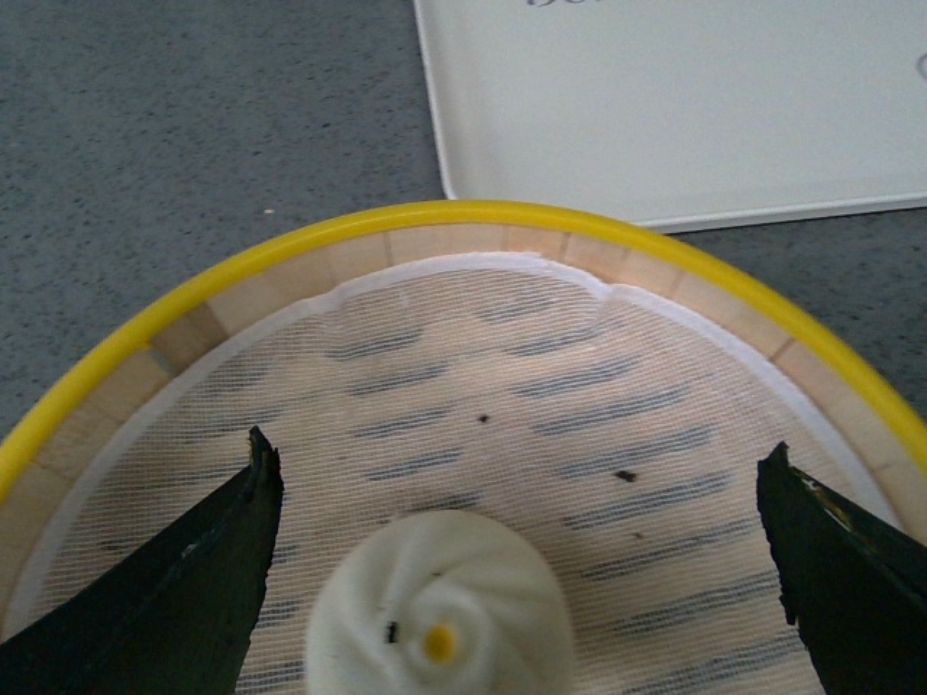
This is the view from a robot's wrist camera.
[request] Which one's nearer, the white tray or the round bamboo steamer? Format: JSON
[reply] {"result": "round bamboo steamer"}
